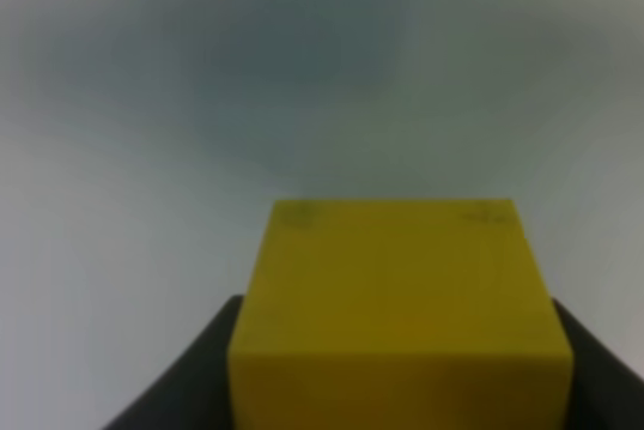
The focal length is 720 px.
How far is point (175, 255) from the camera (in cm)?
19.4
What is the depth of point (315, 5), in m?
0.165
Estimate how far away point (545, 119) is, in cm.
17.3
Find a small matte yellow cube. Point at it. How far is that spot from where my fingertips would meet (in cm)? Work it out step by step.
Where the fingertips would meet: pixel (397, 324), depth ≈ 12.4 cm
Small matte yellow cube: pixel (396, 315), depth ≈ 10.0 cm
Forward = object depth − fingertip depth = 10.0 − 12.4 = -2.4 cm
Right of the fingertips ≈ -0.1 cm
Down from the fingertips ≈ -0.7 cm
Straight-line distance = √(forward² + right² + down²) = √((-2.4)² + (-0.1)² + (-0.7)²) = 2.5 cm
